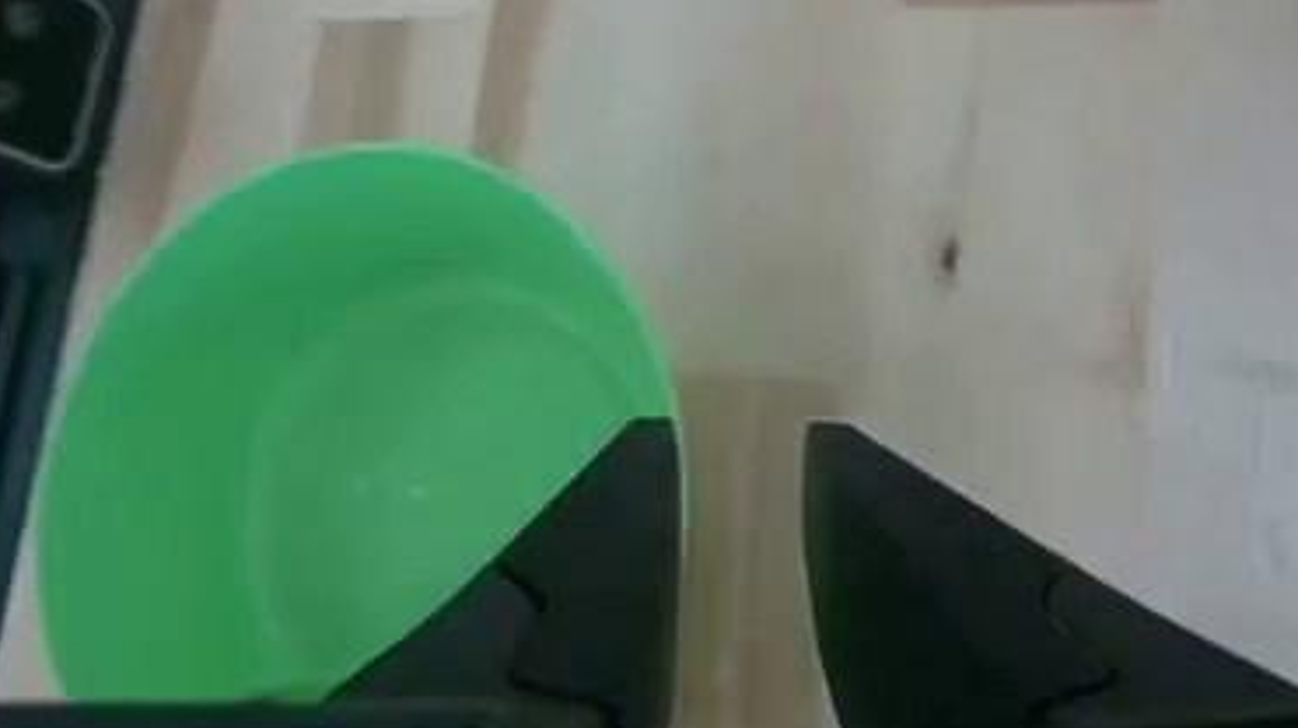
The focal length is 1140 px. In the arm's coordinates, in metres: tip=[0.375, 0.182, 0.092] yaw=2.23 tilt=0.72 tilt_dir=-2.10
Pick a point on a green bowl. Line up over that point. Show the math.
Green bowl: at (351, 435)
Going straight down, the gripper lands at: (862, 536)
Gap right in the image ≈ -0.102 m
Gap up in the image ≈ 0.022 m
Image right, in the arm's axes = (cos(yaw), sin(yaw)) = (cos(2.23), sin(2.23)) = (-0.612, 0.790)
Image up, in the arm's axes = (-sin(yaw), cos(yaw)) = (-0.790, -0.612)
Move = gap right * image right + gap up * image up = -0.102 * (-0.612, 0.790) + 0.022 * (-0.790, -0.612) = (0.045, -0.094) m
Goal = tip + move = (0.375, 0.182) + (0.045, -0.094) = (0.420, 0.088) m
Length of the move = sqrt(0.045^2 + (-0.094)^2) = 0.104 m
Lined up already (within 0.02 m)? 0.104 >= 0.02, so no
